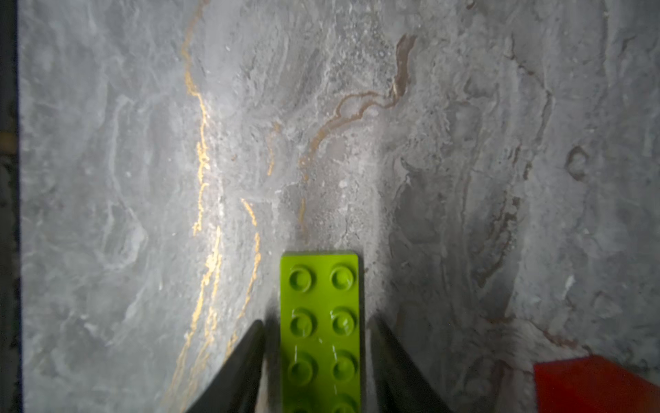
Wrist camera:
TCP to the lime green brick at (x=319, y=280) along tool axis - 1 cm
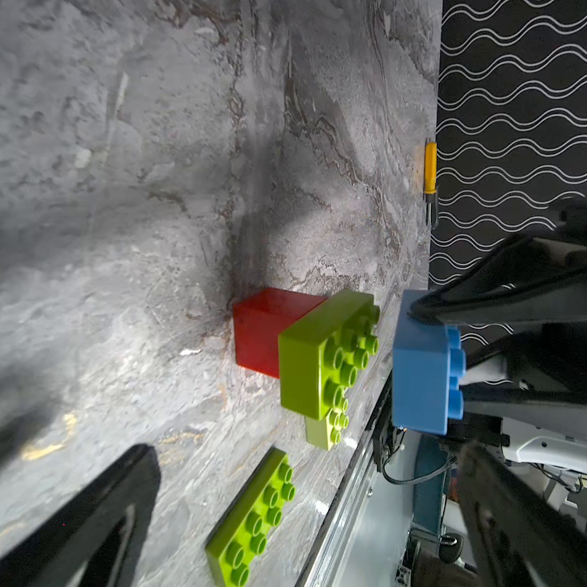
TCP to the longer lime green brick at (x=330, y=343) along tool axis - 4 cm
